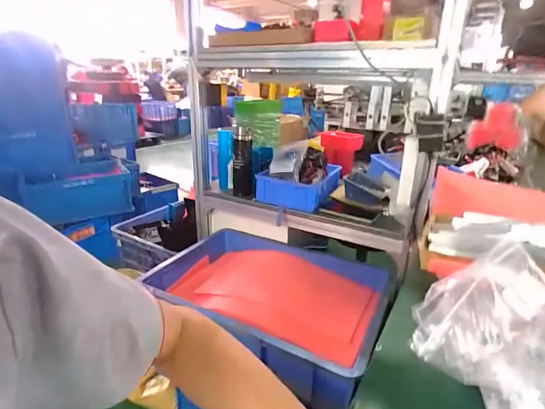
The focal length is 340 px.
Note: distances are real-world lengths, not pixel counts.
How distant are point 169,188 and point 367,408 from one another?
8.306 ft

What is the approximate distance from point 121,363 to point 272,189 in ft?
2.594

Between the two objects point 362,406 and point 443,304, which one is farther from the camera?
point 362,406

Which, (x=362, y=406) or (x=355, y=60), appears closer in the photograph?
(x=362, y=406)

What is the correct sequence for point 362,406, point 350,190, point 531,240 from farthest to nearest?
point 350,190 → point 531,240 → point 362,406

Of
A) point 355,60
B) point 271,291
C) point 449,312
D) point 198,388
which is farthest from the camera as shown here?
point 271,291

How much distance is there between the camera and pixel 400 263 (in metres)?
0.889

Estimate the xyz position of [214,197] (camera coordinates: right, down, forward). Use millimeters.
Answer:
(-201, -24, 1167)

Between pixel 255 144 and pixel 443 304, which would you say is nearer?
pixel 443 304

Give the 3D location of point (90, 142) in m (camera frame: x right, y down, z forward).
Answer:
(-1.343, -0.454, 2.482)

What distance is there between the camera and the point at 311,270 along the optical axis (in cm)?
105.6

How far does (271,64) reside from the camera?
3.047ft

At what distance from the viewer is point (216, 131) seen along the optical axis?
1.168m

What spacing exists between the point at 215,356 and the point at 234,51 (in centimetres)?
84.0

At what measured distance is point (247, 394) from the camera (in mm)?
319

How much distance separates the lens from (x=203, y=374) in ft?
1.106

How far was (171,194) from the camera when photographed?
2.792 m

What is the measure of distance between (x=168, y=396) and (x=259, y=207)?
72.3cm

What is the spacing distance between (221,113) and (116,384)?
1008 millimetres

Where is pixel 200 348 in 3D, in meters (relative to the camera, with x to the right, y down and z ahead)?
(-0.074, 0.150, 0.349)

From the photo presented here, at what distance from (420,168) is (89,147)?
239.6cm

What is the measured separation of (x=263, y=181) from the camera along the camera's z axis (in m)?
1.018

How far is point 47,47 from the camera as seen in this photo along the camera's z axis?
6.894ft
